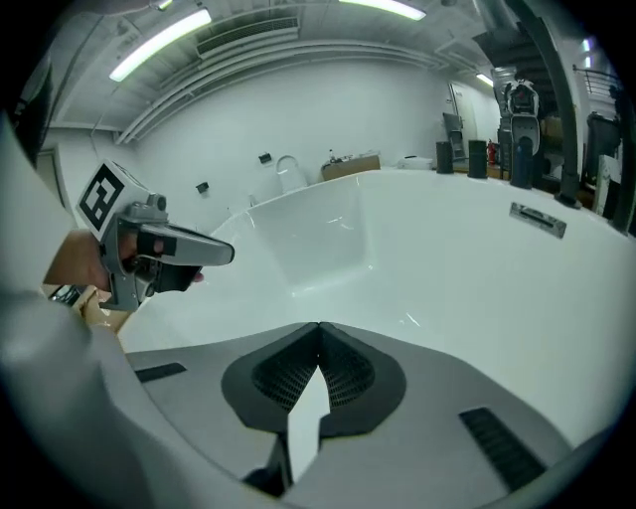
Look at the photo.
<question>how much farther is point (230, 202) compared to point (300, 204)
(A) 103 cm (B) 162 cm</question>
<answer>B</answer>
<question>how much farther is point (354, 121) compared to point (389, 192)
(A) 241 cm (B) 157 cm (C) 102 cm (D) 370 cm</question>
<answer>B</answer>
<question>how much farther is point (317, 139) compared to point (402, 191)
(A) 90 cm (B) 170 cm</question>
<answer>B</answer>
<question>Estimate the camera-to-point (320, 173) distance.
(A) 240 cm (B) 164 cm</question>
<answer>A</answer>
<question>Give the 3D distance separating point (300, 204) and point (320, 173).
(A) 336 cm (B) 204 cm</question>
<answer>B</answer>
